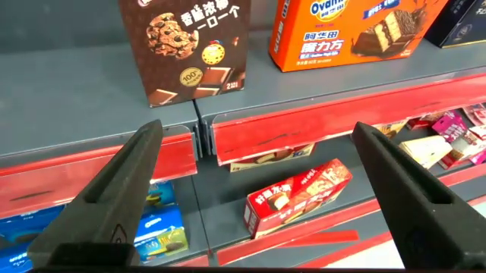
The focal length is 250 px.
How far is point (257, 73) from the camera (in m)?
0.24
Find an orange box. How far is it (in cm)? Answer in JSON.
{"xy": [332, 32], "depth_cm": 22.1}
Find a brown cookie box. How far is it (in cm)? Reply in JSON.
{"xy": [178, 75], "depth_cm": 19.3}
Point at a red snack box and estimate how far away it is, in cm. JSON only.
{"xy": [277, 204], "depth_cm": 38.3}
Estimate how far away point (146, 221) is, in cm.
35.3
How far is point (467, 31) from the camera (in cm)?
28.4
